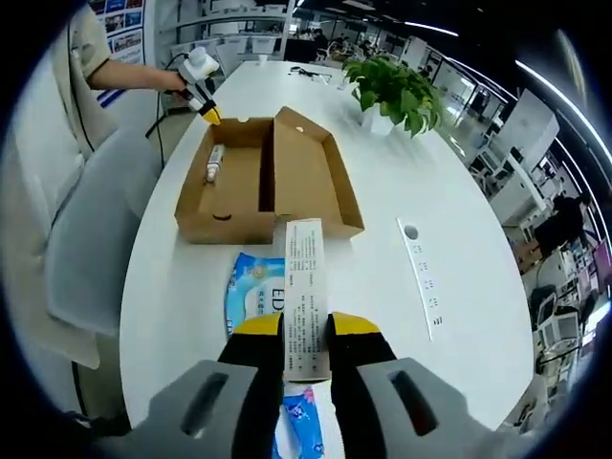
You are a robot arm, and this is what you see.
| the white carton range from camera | 4in. |
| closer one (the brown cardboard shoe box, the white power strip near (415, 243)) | The brown cardboard shoe box. |
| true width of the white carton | 1in. |
